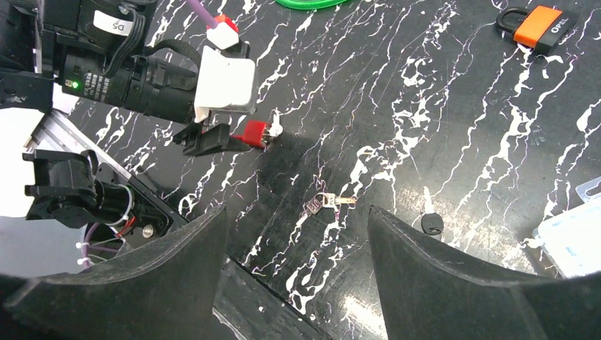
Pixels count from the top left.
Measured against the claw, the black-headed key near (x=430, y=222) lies right.
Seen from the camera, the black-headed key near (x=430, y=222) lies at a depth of 33.5 cm.
